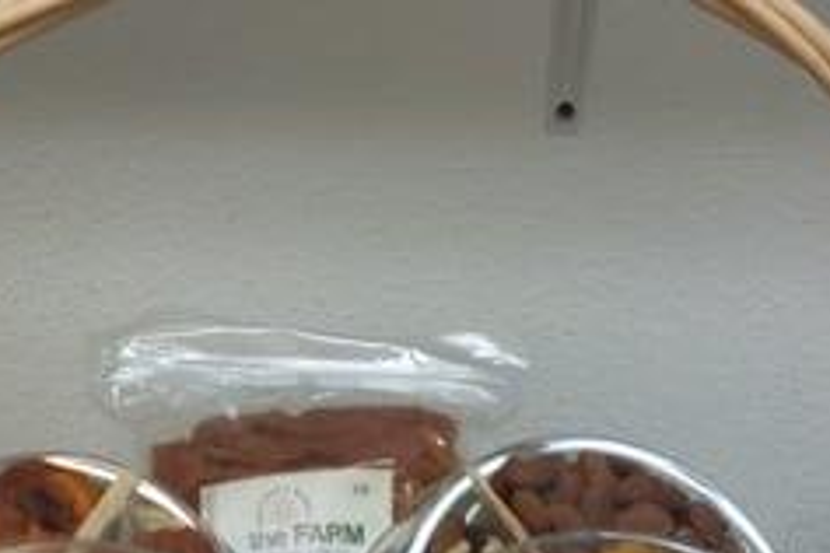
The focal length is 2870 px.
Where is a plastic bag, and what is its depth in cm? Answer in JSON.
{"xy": [302, 446], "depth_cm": 112.0}
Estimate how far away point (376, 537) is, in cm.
109.0
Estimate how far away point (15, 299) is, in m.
1.272
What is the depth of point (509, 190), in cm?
123.1
